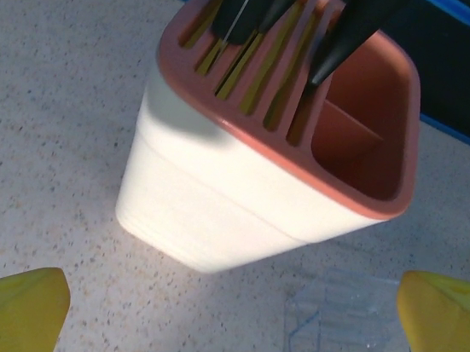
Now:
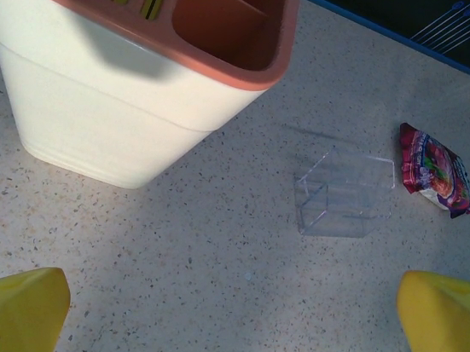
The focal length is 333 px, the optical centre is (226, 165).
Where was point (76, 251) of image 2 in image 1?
[144, 332]
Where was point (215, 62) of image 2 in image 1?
[347, 190]
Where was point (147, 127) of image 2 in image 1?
[251, 228]
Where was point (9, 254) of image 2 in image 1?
[84, 324]
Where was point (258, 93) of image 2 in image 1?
[379, 221]
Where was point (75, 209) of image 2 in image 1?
[150, 286]
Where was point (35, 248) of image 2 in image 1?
[108, 321]
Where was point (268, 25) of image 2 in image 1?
[385, 149]
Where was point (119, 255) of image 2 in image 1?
[184, 343]
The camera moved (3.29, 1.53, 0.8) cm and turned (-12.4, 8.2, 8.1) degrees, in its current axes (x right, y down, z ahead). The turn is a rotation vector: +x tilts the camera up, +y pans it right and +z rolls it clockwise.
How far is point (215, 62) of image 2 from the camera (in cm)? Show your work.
In image 1: (347, 190)
Lens distortion: small
Without the rotation = (347, 190) rotated by (12.4, -8.2, -8.1) degrees = (294, 105)
Parallax in x = 294 − 215 = 79 px
Pixels from centre = 294 − 226 = 68 px
Depth = (focal length × move right − pixels from centre × move ahead) / parallax = (333 × 3.29 − 68 × 0.8) / 79 = (1095.57 − 54.4) / 79 = 1041.17 / 79 = 13.2 cm
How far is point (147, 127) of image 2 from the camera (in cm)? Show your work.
In image 1: (251, 228)
Lens distortion: small
Without the rotation = (251, 228) rotated by (12.4, -8.2, -8.1) degrees = (207, 155)
Parallax in x = 207 − 147 = 60 px
Pixels from centre = 207 − 226 = -19 px
Depth = (focal length × move right − pixels from centre × move ahead) / parallax = (333 × 3.29 − (-19) × 0.8) / 60 = (1095.57 − (-15.2)) / 60 = 1110.77 / 60 = 18.5 cm
